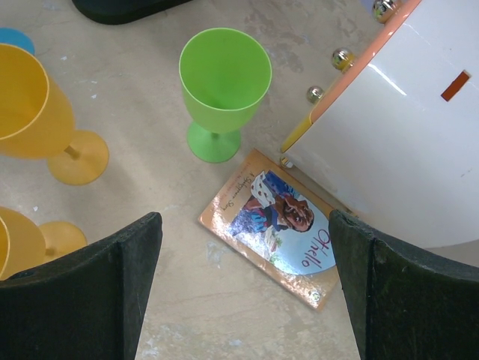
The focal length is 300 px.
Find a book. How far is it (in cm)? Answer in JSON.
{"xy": [263, 213], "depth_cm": 39.8}
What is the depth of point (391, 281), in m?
0.084
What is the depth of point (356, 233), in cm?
11.1
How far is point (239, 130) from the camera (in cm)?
42.7
